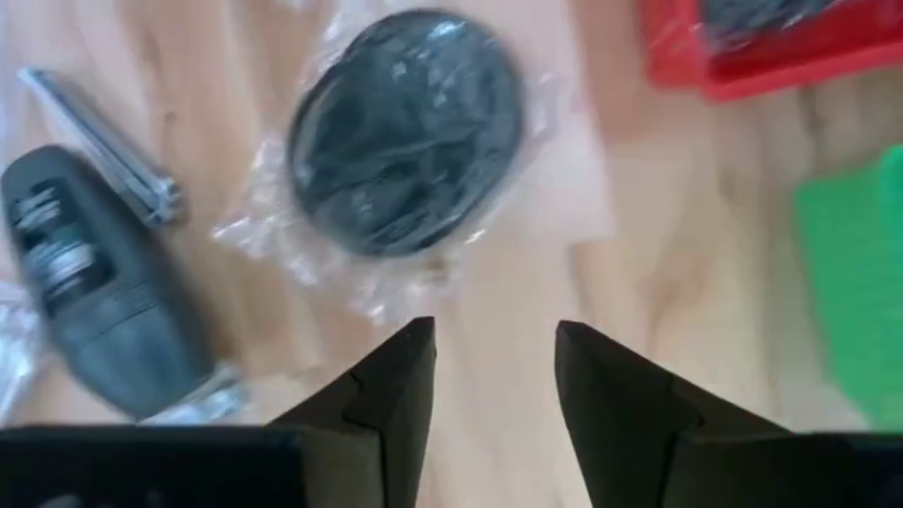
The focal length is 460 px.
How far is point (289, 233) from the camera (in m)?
0.189
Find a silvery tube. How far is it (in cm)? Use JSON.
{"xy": [98, 141], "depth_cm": 18.4}
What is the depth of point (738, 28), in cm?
15.3
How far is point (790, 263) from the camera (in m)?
0.183
